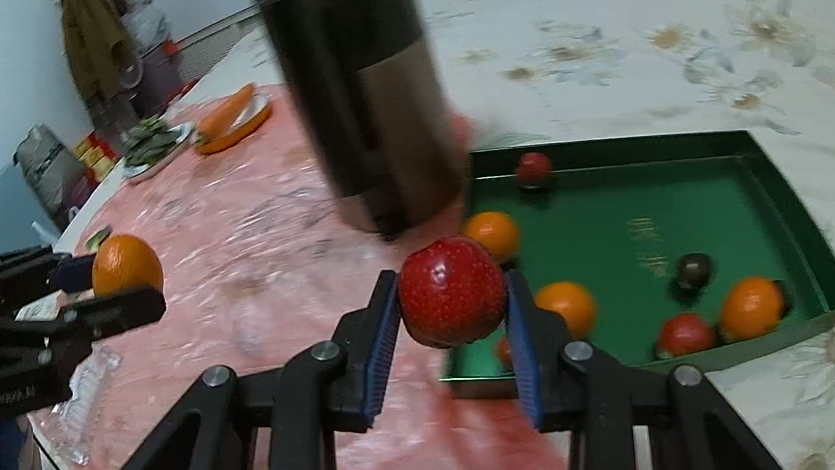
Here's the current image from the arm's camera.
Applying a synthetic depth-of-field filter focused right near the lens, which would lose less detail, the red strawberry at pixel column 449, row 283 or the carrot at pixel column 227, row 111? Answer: The red strawberry.
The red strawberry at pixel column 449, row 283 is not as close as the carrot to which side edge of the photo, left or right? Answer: Left.
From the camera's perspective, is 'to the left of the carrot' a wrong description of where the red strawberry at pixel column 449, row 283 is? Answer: Yes.
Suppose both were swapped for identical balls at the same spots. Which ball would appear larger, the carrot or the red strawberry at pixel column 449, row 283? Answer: The red strawberry.
